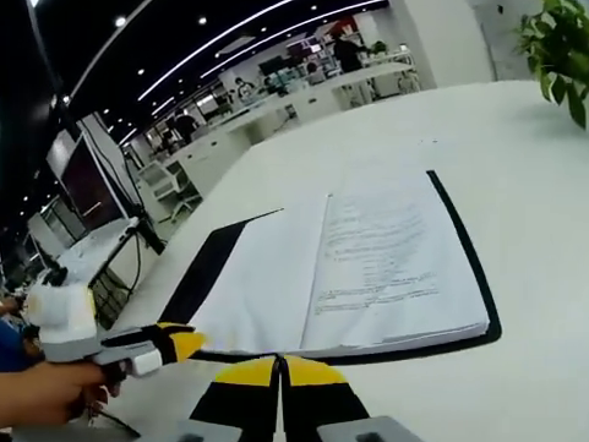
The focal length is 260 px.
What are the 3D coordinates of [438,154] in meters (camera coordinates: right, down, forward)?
(0.284, -0.135, 0.442)

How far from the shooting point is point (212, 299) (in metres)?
0.373

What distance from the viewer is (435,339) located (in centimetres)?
18.5

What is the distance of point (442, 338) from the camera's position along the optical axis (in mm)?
183

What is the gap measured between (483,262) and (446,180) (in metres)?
0.183

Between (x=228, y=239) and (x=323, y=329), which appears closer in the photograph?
(x=323, y=329)

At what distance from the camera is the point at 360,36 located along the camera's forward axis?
16.147 feet

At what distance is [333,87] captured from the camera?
2.167 meters

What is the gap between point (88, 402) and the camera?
162 mm

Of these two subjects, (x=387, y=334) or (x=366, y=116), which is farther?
(x=366, y=116)

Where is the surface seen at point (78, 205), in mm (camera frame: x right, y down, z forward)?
(-661, -71, 596)

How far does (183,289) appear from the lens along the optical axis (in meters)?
0.440

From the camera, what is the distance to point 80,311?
164mm

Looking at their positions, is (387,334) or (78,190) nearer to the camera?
(387,334)

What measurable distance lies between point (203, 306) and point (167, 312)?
9.5 centimetres

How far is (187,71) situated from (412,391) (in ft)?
22.021

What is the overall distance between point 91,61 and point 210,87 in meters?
3.562

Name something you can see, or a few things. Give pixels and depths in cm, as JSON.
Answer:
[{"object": "folder", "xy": [241, 254], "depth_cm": 44.6}]
